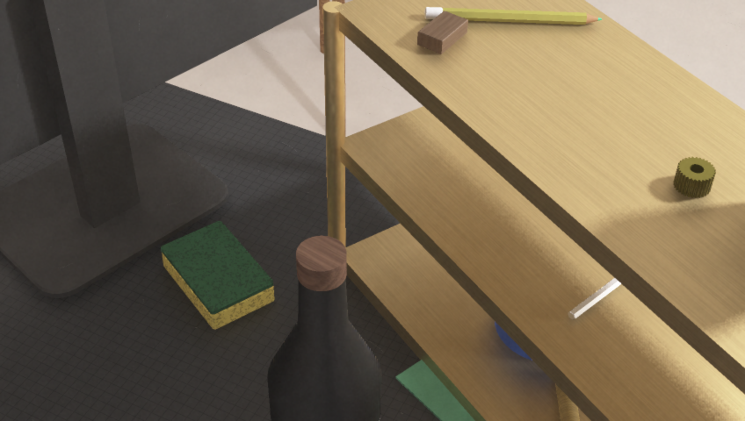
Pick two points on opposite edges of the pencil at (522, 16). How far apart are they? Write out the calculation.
Physical size ≈ 13.6 cm
Edges: (425, 13), (601, 19)
Size in pixels = sqrt((601 - 425)^2 + (19 - 13)^2) = 176 px
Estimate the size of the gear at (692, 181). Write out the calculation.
Physical size ≈ 2.7 cm
Edges: (689, 197), (699, 158)
Size in pixels = sqrt((699 - 689)^2 + (197 - 158)^2) = 40 px
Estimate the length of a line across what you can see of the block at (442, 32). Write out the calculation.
Physical size ≈ 2.5 cm
Edges: (432, 20), (453, 44)
Size in pixels = sqrt((453 - 432)^2 + (44 - 20)^2) = 32 px
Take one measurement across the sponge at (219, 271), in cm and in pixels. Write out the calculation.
Physical size ≈ 7.0 cm
Edges: (188, 296), (246, 250)
Size in pixels = sqrt((246 - 188)^2 + (296 - 250)^2) = 74 px
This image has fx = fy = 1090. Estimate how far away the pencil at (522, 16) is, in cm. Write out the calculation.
Depth = focal length * physical size / size in pixels = 1090 * 13.6 / 176 = 84.2 cm
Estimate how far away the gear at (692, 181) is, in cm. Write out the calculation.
Depth = focal length * physical size / size in pixels = 1090 * 2.7 / 40 = 73.6 cm
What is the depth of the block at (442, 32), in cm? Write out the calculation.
Depth = focal length * physical size / size in pixels = 1090 * 2.5 / 32 = 85.2 cm
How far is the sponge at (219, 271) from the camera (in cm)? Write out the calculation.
Depth = focal length * physical size / size in pixels = 1090 * 7.0 / 74 = 103.1 cm
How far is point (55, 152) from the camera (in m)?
1.178
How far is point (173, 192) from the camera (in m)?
1.118
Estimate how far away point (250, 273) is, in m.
1.012
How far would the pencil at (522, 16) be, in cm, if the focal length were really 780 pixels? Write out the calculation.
Depth = focal length * physical size / size in pixels = 780 * 13.6 / 176 = 60.3 cm
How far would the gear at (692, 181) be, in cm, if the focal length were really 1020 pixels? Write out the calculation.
Depth = focal length * physical size / size in pixels = 1020 * 2.7 / 40 = 68.8 cm
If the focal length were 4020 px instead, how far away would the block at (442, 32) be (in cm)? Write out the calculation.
Depth = focal length * physical size / size in pixels = 4020 * 2.5 / 32 = 314.1 cm
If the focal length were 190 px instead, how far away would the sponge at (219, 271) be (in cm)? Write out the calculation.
Depth = focal length * physical size / size in pixels = 190 * 7.0 / 74 = 18.0 cm
